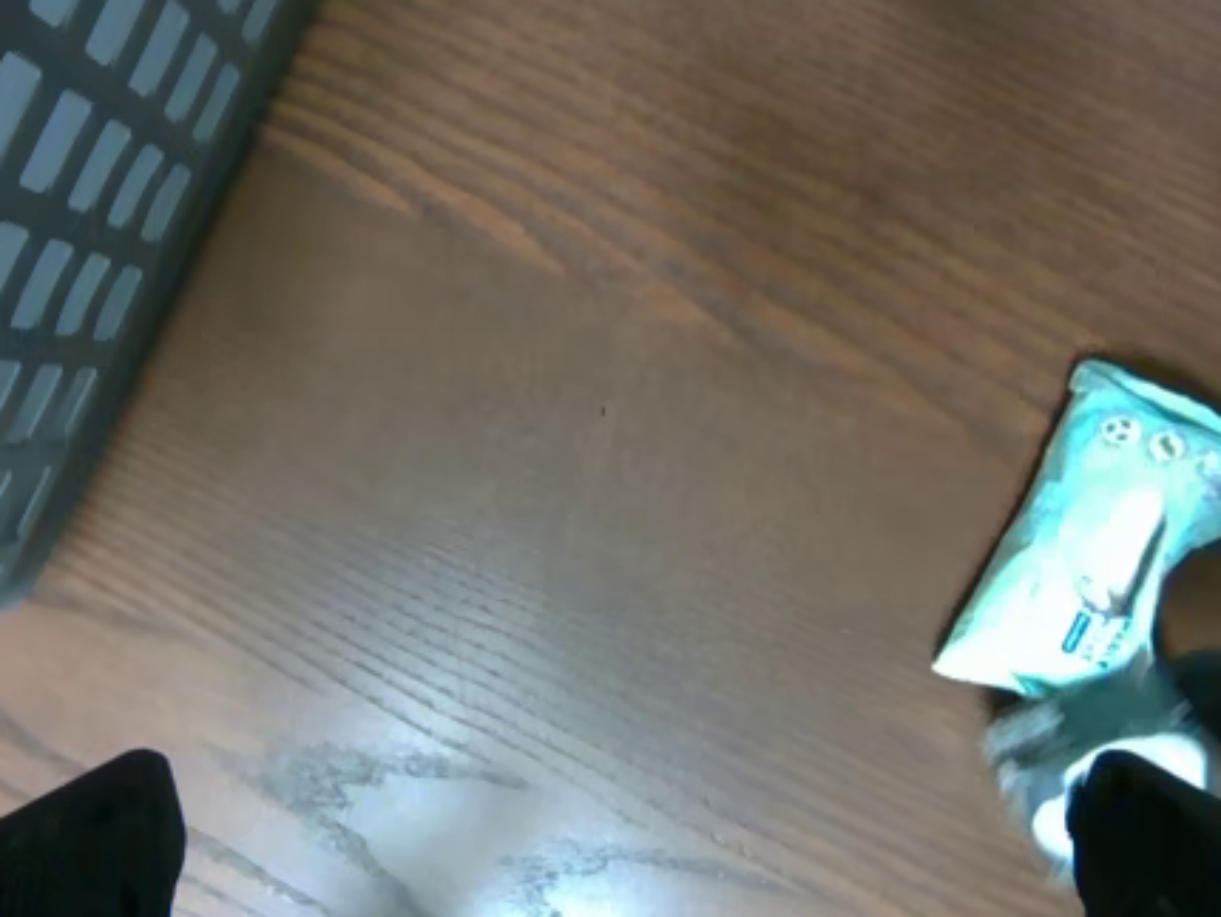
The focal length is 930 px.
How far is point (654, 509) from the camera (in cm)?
34.1
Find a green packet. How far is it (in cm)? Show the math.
Position in the image: (1157, 481)
Opposite edges: (1078, 680), (1208, 409)
Apparent size = √((1208 − 1078)² + (680 − 409)²) = 301 px
Real size ≈ 10.2 cm
Depth = focal length × real size ÷ apparent size = 930 × 10.2 ÷ 301 = 31.5 cm
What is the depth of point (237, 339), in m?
0.34
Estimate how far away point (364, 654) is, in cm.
34.4
